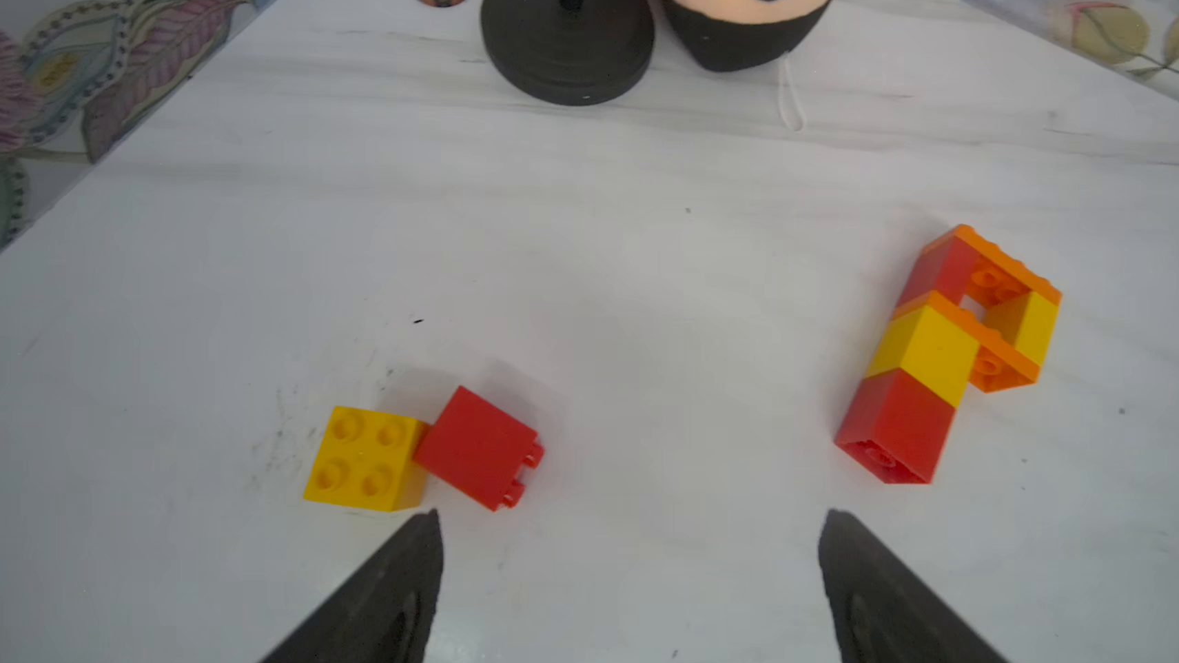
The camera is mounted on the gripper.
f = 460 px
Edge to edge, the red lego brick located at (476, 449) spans 0.039m.
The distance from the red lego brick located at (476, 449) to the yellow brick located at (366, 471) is 0.039m.
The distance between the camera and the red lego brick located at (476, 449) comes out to 0.185m.
